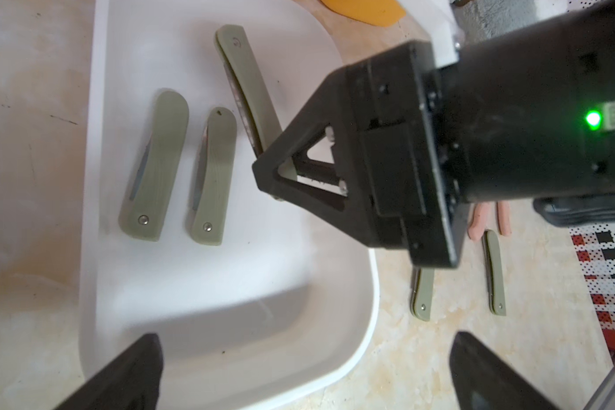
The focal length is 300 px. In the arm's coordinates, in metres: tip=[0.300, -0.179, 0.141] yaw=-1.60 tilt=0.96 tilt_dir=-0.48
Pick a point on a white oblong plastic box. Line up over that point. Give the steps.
White oblong plastic box: pixel (225, 285)
Where the gripper would land: (201, 323)
Error right in the image ≈ 0.014 m
Error up in the image ≈ 0.023 m
Image right, in the arm's axes = (cos(yaw), sin(yaw)) = (cos(-1.60), sin(-1.60)) = (-0.029, -1.000)
Image up, in the arm's axes = (-sin(yaw), cos(yaw)) = (1.000, -0.029)
Move = error right × image right + error up × image up = 0.014 × (-0.029, -1.000) + 0.023 × (1.000, -0.029) = (0.023, -0.015) m
New position = tip + move = (0.300, -0.179) + (0.023, -0.015) = (0.323, -0.194) m
Distance to move = √(0.023² + (-0.015)²) = 0.027 m
Lined up already (within 0.02 m)? 0.027 ≥ 0.02, so no
